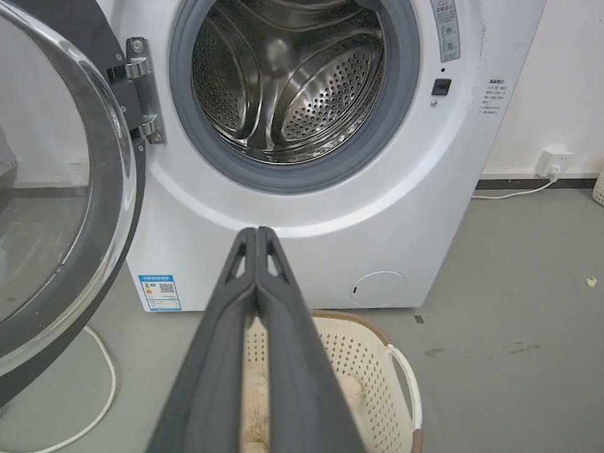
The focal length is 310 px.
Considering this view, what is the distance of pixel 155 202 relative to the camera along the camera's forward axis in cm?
47.2

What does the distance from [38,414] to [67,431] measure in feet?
0.23

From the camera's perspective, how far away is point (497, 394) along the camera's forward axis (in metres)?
0.59

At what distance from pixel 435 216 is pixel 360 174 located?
0.504 feet

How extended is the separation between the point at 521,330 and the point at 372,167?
527 millimetres

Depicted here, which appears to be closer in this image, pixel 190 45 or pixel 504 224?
pixel 190 45

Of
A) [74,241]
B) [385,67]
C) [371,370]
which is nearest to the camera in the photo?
[74,241]

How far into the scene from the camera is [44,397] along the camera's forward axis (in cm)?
49.7

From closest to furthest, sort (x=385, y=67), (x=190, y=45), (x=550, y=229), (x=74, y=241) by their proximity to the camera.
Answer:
(x=74, y=241) → (x=190, y=45) → (x=385, y=67) → (x=550, y=229)

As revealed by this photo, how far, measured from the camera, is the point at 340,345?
0.54m

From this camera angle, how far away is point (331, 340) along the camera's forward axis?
21.18 inches

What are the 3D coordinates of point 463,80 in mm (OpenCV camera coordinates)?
(219, -199, 434)

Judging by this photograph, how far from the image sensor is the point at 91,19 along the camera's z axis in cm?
27.1

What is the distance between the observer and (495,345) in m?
0.68

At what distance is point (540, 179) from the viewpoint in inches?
46.24

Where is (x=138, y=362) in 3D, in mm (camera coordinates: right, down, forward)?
(-320, 268, 570)

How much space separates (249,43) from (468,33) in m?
0.47

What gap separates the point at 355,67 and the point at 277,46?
191 millimetres

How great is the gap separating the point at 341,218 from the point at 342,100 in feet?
1.25

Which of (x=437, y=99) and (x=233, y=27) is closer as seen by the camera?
(x=437, y=99)

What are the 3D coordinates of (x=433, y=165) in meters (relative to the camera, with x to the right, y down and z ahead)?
(0.198, -0.093, 0.492)

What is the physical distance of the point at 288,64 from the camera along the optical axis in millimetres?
727

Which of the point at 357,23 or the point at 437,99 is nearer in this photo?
the point at 437,99
